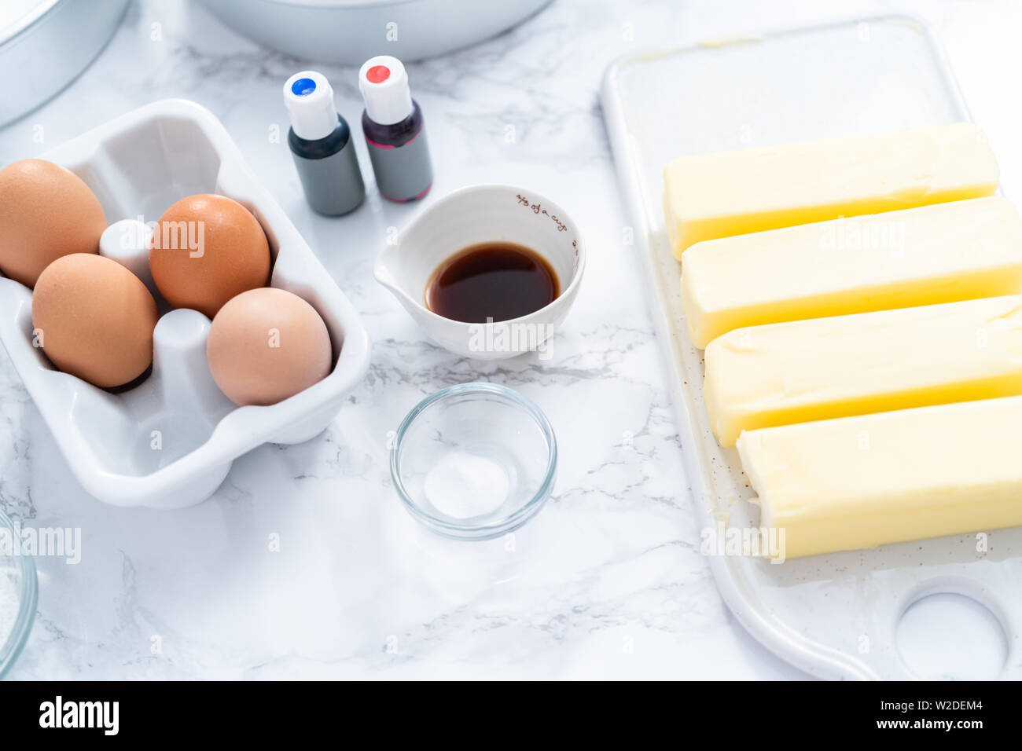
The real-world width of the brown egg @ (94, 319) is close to 1.6 inches.
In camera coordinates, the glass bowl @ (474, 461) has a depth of 20.2 inches.
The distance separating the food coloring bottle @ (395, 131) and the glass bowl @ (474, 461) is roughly 5.1 inches.
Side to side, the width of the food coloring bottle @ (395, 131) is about 0.9 inches.
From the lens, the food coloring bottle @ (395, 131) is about 21.1 inches away.
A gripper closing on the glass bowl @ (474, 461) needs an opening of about 2.4 inches.
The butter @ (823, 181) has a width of 1.1 inches.
